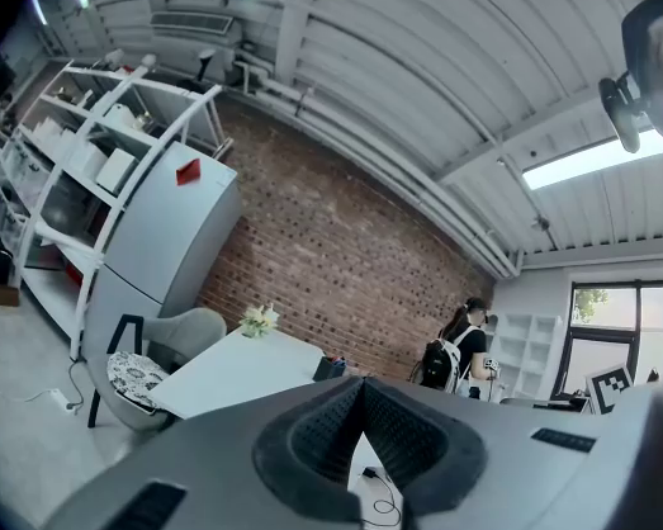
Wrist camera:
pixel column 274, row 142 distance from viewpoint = 70.6 in
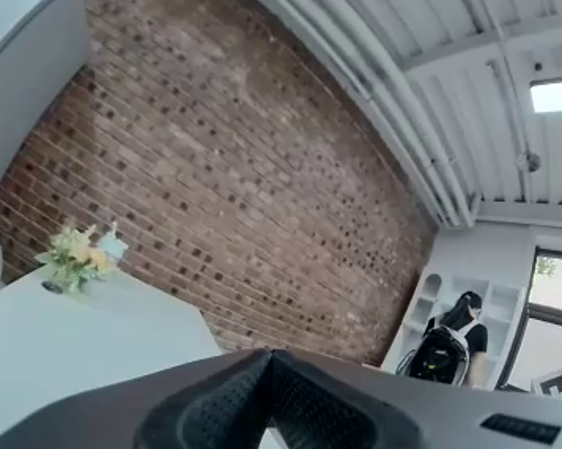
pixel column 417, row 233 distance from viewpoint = 97.7 in
